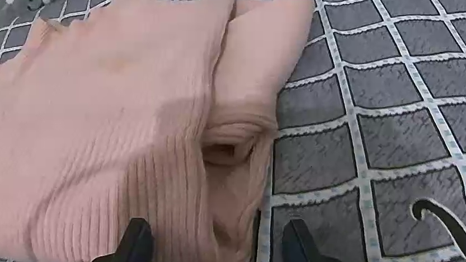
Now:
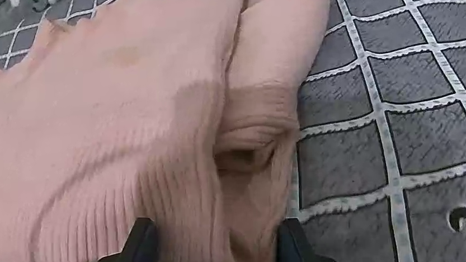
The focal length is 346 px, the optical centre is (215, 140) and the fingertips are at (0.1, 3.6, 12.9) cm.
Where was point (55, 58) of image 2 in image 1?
[48, 57]
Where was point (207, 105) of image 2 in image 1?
[195, 110]
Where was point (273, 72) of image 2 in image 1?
[256, 78]
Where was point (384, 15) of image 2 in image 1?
[362, 30]
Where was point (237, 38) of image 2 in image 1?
[224, 46]
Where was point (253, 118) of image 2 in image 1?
[235, 117]
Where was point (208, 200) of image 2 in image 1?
[195, 196]
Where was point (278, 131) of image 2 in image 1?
[257, 129]
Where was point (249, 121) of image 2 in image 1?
[231, 119]
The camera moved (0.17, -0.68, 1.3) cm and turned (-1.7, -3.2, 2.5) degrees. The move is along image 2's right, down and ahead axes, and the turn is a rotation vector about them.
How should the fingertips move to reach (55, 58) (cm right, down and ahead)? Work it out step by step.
Match in image 1: (48, 57)
Lens distortion: too large to triangulate
Estimated depth ≈ 28.1 cm
Right of the camera ≈ -14.4 cm
Down from the camera ≈ -7.4 cm
Offset = (right, down, depth) - fingertips = (-14.4, -7.4, 28.1) - (0.1, 3.6, 12.9) = (-14.5, -11.0, 15.2) cm
Between the fingers? no
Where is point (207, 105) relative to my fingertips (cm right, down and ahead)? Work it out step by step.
Match in image 1: (195, 110)
Lens distortion: small
Without the rotation = (195, 110) rotated by (1.7, 3.2, -2.5) degrees = (213, 100)
Parallax in x = 213 - 207 = 6 px, too small to triangulate
Estimated depth ≈ 13.4 cm
Right of the camera = (x - centre x) · depth / focal length = (207 - 215) · 13.4 / 346 = -0.3 cm
Down from the camera = (y - centre y) · depth / focal length = (105 - 140) · 13.4 / 346 = -1.4 cm
Offset = (right, down, depth) - fingertips = (-0.3, -1.4, 13.4) - (0.1, 3.6, 12.9) = (-0.4, -5.0, 0.5) cm
Between the fingers? no
